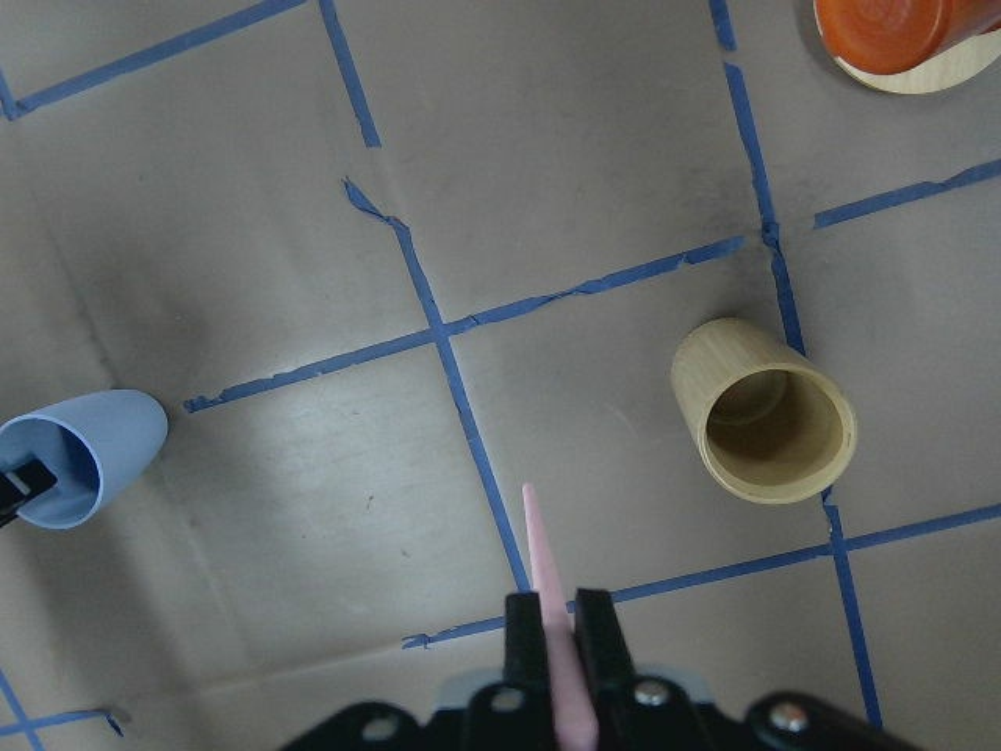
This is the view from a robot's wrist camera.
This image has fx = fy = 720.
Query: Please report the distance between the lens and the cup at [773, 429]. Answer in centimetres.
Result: Measured from the camera, the cup at [773, 429] is 48.1 cm away.
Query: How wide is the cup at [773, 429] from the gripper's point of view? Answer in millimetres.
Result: Edge to edge, the cup at [773, 429] spans 78 mm.
